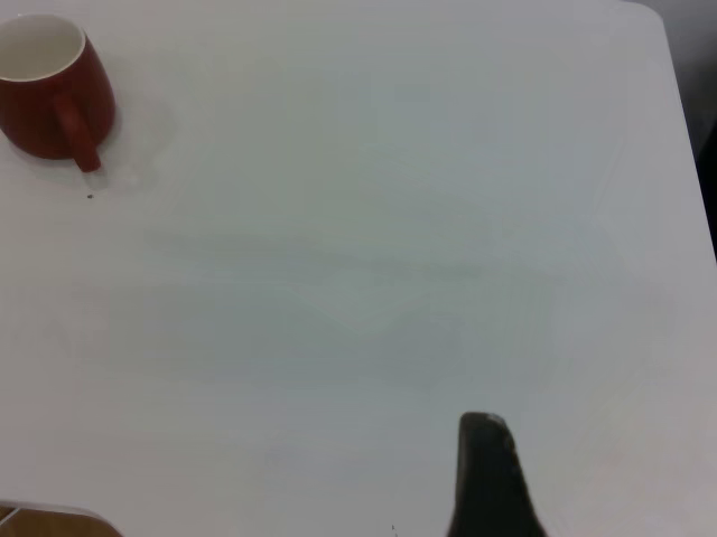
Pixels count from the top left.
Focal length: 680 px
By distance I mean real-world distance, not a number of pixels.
distance from point [444, 305] to point [655, 149] is roughly 25.7 cm
The direct distance between point [178, 129] and point [31, 252] works out to 16.1 cm.
The camera's distance to point [178, 129] is greater than its distance to point [68, 95] by 8.1 cm.
Point [31, 252] has a depth from the camera of 53.0 cm.
The estimated distance from point [646, 318] to point [182, 170] is 39.2 cm.
Relative to the camera, point [655, 149] sits at a depth of 61.3 cm.
The range from the camera to point [182, 170] is 57.7 cm.
